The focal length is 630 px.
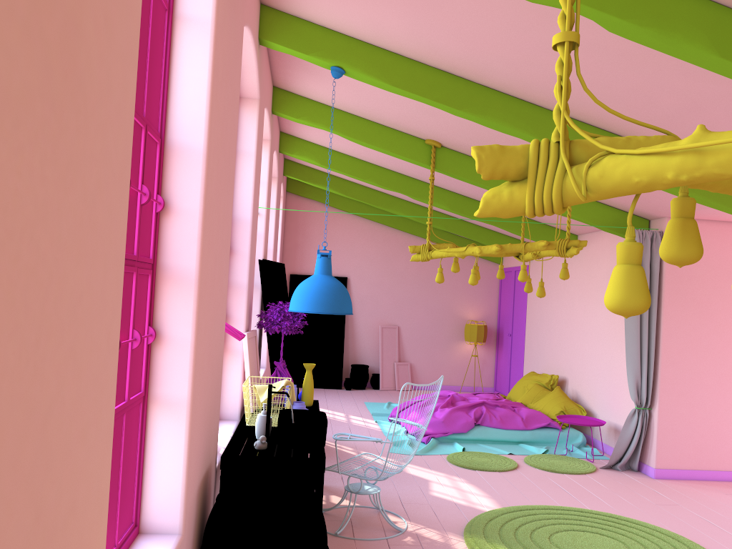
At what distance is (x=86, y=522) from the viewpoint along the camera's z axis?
1.52m

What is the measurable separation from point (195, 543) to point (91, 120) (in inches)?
102

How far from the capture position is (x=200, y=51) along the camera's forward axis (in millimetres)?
2959

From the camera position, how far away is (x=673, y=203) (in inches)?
63.5

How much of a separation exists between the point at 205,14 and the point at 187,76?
31 centimetres

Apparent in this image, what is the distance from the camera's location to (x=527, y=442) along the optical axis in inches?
332

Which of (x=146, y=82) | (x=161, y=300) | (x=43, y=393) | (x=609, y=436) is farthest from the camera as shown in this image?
(x=609, y=436)

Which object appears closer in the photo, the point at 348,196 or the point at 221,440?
the point at 221,440

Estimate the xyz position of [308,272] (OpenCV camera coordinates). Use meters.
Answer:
(-1.16, -0.18, 12.74)

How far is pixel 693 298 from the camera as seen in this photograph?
23.4ft

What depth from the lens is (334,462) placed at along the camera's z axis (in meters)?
6.96

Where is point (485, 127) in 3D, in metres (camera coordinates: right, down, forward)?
(1.16, -1.51, 6.19)

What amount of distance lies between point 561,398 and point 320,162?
477 centimetres

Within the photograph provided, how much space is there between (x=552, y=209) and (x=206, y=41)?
2070mm

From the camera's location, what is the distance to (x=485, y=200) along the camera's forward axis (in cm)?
167

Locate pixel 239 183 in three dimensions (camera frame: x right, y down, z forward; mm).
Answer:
(-1101, -859, 5530)

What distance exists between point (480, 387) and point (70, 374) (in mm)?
12225

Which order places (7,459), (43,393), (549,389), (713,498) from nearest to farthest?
(7,459)
(43,393)
(713,498)
(549,389)

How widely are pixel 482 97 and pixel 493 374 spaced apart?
8.74m

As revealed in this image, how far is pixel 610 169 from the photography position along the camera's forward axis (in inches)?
56.3

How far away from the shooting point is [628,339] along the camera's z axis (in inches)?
284

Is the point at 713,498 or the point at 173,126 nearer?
the point at 173,126

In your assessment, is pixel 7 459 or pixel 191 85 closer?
pixel 7 459
